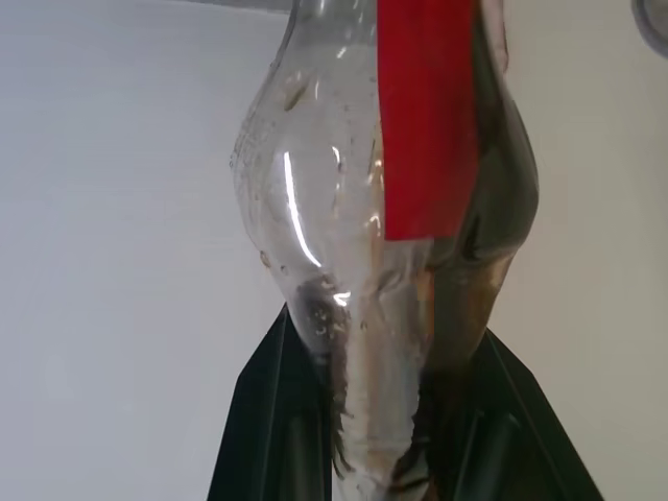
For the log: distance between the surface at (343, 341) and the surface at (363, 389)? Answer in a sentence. My estimate is 8 millimeters.
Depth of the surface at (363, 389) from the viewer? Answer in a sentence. The surface at (363, 389) sits about 64 millimeters away.
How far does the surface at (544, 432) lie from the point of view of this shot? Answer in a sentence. It's about 60 millimeters away.
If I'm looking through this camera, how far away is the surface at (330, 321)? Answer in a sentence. It's 63 millimeters away.
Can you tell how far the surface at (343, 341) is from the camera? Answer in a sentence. I'd estimate 63 millimeters.
